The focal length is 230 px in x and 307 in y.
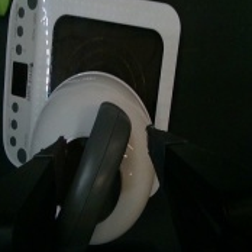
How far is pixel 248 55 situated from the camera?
0.770 ft

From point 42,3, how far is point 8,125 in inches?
4.21

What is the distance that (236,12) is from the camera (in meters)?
0.228

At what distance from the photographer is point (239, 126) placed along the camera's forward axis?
0.807ft

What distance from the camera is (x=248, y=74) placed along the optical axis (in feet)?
0.779

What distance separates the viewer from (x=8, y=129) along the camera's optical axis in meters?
0.242

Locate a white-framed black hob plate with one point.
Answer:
(149, 31)

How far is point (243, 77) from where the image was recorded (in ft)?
0.780

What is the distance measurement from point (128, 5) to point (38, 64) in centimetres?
10.3

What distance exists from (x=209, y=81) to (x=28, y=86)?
0.620 ft

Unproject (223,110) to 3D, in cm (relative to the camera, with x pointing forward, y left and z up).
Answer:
(24.3, -10.0, 1.2)

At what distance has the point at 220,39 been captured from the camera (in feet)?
0.761

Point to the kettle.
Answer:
(103, 138)

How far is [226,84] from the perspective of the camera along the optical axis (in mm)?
238

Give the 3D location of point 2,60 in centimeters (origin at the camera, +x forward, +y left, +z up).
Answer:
(23.9, 13.9, 5.5)

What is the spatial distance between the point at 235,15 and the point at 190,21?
43 mm
